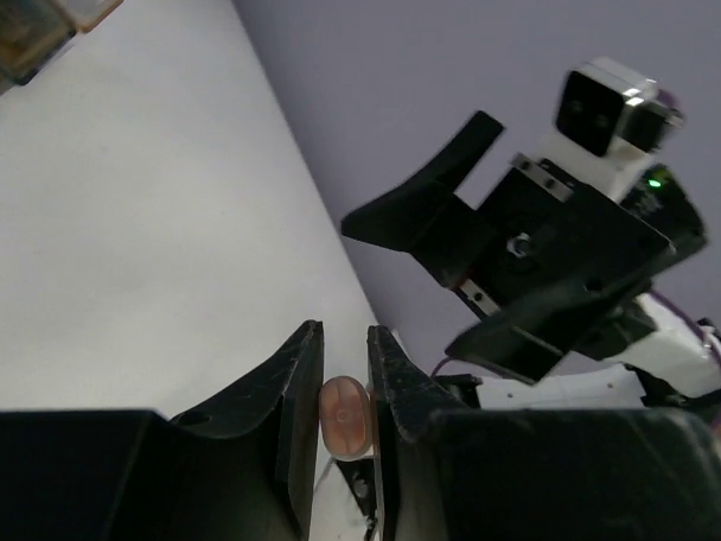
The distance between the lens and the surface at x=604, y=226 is 0.245 metres.
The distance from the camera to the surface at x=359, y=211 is 0.257 metres.
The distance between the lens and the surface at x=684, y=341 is 0.422 metres.
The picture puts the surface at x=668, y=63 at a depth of 0.666 metres.
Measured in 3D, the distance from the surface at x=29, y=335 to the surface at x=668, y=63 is 0.821 metres.
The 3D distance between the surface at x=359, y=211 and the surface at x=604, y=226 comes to 0.131 metres.
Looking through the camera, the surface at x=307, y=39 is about 0.784 metres away.
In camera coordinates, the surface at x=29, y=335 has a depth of 0.253 metres.
